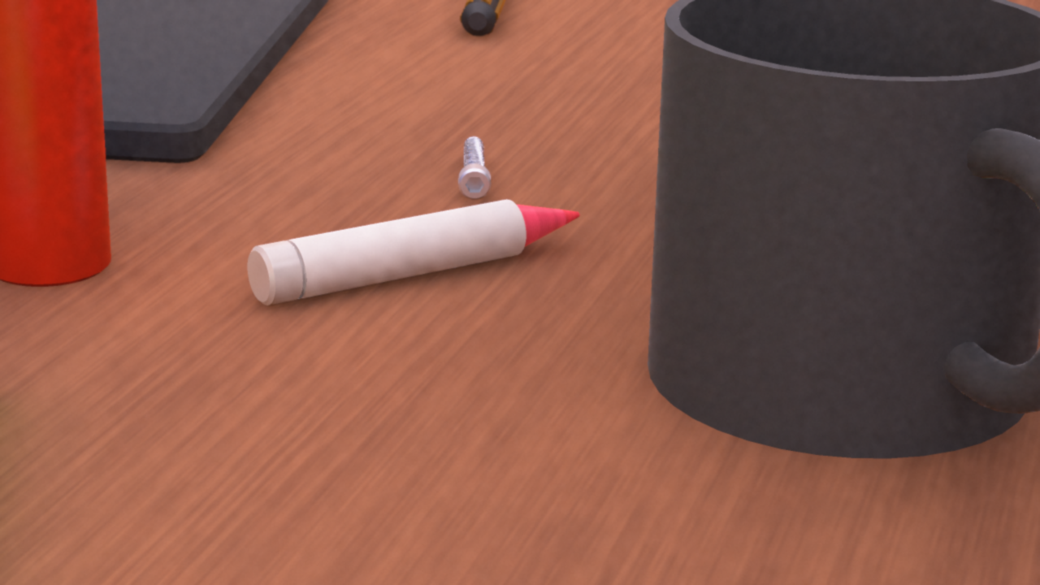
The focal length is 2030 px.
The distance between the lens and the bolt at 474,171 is 574 mm.
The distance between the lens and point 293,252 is 497 mm.
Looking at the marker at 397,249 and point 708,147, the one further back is the marker at 397,249.
